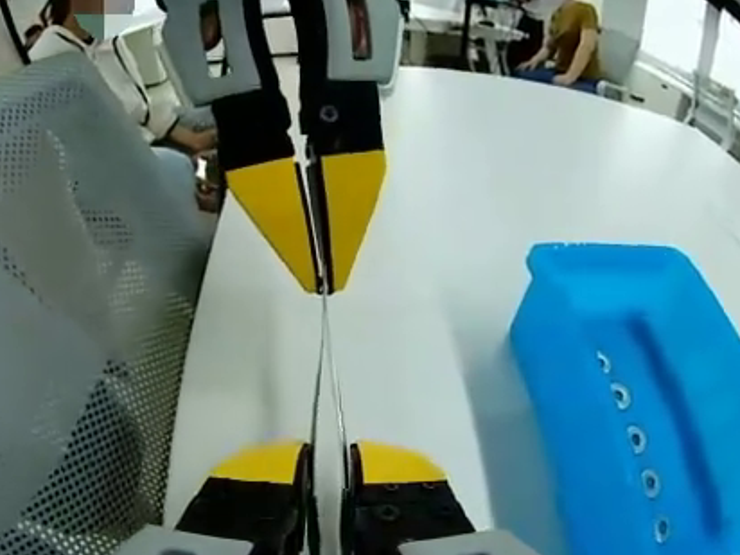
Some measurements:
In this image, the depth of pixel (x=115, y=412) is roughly 13.9cm.
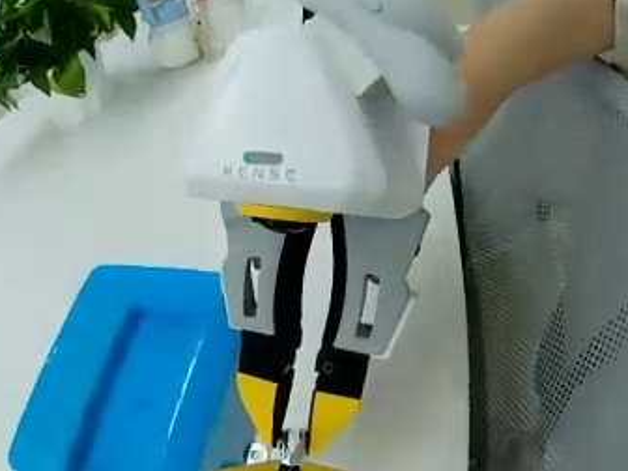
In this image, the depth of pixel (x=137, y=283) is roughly 27.0cm.
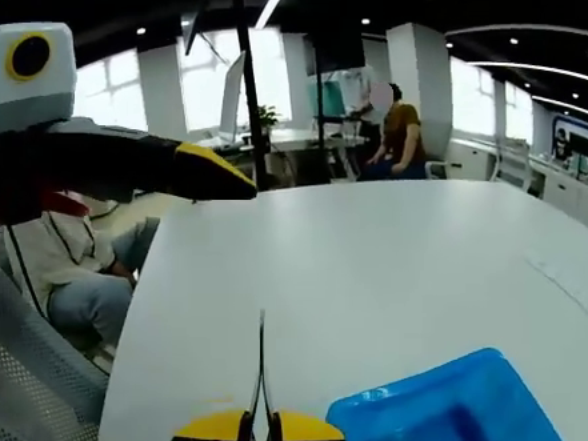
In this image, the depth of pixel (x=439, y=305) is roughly 25.7cm.
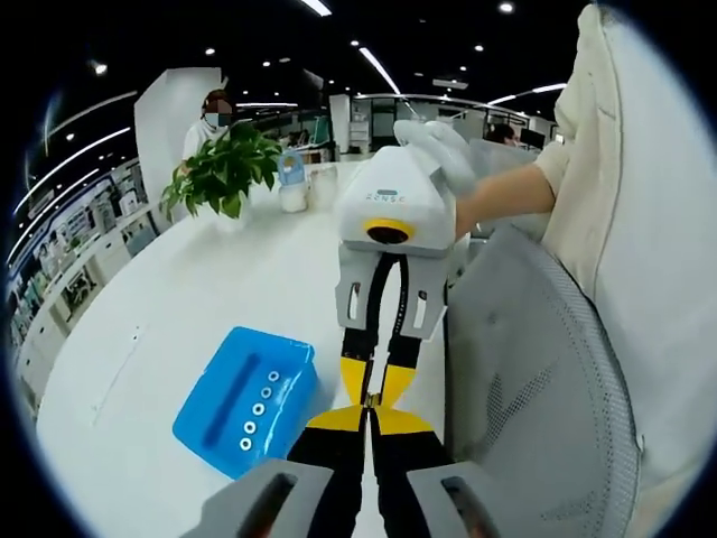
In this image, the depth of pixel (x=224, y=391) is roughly 23.3cm.
